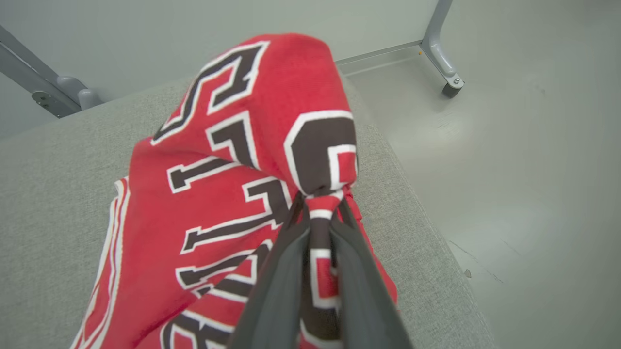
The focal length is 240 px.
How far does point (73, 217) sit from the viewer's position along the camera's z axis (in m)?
0.223

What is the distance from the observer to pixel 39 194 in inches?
9.19

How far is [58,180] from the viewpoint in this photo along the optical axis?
0.242m

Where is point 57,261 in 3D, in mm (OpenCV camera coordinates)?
(-226, 78, 205)

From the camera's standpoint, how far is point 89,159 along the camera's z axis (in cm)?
25.4

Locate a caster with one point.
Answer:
[451,90]

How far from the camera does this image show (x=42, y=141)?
0.270 m

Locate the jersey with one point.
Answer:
[233,184]

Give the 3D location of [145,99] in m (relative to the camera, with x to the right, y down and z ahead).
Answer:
(-0.205, -0.094, 0.298)

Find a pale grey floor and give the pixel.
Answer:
(509,146)

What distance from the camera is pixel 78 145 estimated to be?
265 mm

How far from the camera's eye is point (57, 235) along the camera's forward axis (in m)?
0.215

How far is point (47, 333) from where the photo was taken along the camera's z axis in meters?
0.182

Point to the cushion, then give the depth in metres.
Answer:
(48, 169), 0.249 metres
